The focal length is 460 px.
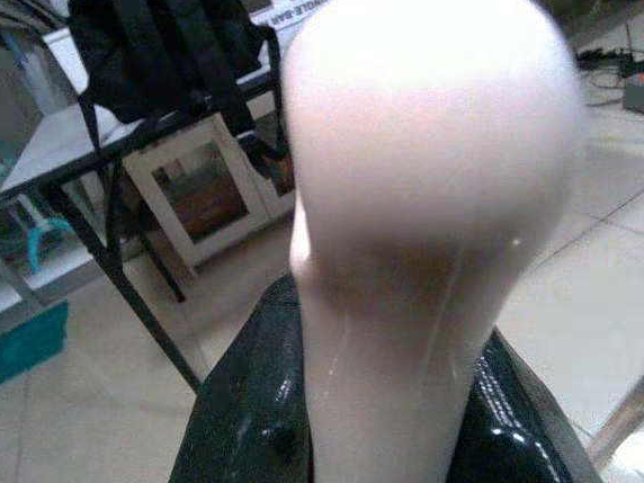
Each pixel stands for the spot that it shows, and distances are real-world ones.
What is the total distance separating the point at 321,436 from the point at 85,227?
860 mm

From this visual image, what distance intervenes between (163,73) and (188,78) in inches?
1.46

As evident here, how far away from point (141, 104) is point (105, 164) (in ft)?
0.368

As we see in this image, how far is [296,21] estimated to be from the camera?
103.5cm

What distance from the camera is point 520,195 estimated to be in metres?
0.052

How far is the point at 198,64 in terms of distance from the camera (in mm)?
677

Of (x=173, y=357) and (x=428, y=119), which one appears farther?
(x=173, y=357)

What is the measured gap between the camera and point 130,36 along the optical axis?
0.645m

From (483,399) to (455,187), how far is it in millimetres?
29

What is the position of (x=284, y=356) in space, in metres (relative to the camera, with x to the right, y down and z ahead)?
(-0.005, 0.015, 0.061)

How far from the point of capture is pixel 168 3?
63.9 centimetres

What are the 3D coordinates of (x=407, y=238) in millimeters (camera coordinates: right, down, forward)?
(10, 0, 52)

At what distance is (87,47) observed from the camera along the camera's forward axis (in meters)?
0.712

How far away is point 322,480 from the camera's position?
6.2 centimetres

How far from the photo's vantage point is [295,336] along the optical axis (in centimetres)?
6.3

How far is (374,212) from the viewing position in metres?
0.052

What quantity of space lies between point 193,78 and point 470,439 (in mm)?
736

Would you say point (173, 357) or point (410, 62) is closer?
point (410, 62)

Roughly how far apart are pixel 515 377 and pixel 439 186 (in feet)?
0.103

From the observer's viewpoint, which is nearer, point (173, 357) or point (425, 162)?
point (425, 162)

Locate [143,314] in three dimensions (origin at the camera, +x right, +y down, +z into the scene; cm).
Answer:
(-34.7, 14.2, 89.6)
